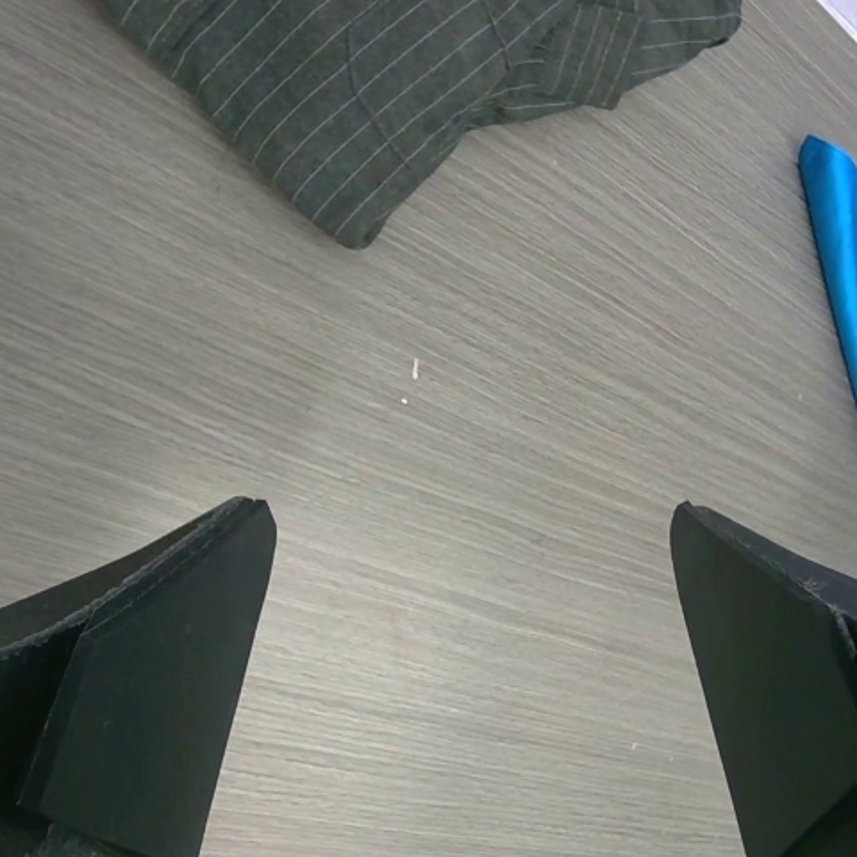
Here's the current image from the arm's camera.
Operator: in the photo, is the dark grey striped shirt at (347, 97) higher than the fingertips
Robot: Yes.
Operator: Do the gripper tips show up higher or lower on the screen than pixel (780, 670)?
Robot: In the frame, the gripper tips appear higher than pixel (780, 670).
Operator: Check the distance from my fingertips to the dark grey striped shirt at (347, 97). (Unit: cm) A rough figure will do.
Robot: About 23 centimetres from the dark grey striped shirt at (347, 97).
